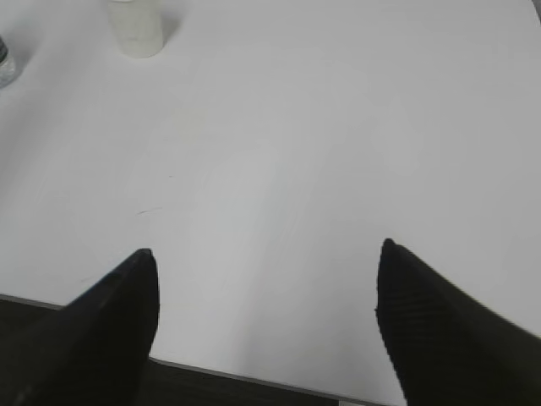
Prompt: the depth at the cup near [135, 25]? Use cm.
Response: The cup near [135, 25] sits about 43.7 cm away.

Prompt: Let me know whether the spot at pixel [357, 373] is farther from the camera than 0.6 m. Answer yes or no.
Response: No

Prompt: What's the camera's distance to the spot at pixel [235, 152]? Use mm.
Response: Its depth is about 419 mm.

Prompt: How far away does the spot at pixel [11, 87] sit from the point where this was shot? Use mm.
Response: Somewhere near 455 mm.

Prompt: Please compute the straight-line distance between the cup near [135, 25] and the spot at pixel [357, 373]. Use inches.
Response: ~15.4 in

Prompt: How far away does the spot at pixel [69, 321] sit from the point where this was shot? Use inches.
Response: It's about 3.2 in away.

